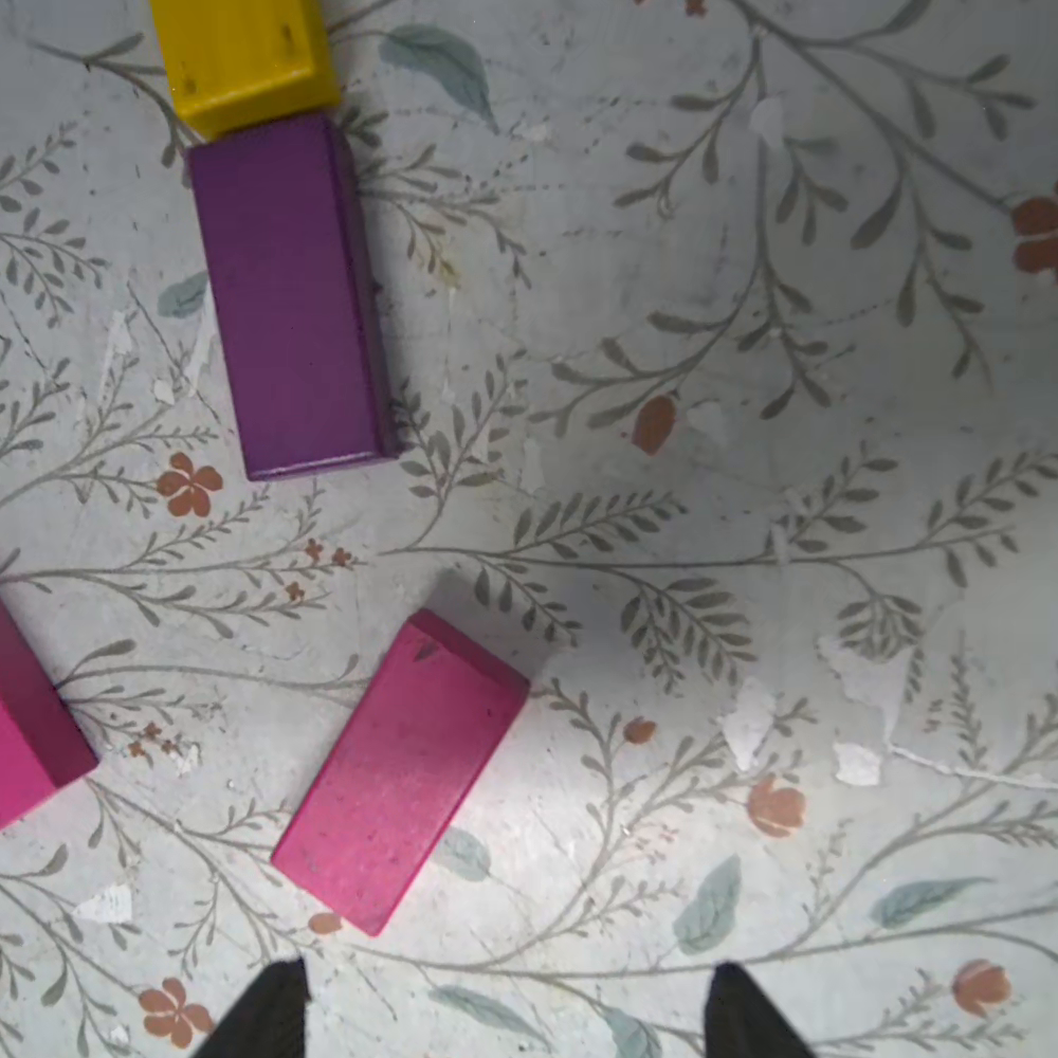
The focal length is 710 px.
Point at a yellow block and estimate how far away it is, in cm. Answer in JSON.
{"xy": [239, 42], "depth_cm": 13.2}
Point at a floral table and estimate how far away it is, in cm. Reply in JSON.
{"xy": [843, 526], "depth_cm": 14.4}
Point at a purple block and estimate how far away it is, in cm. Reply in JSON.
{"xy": [288, 297], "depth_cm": 13.8}
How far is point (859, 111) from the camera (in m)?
0.133
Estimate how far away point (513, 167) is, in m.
0.142
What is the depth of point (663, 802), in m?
0.157
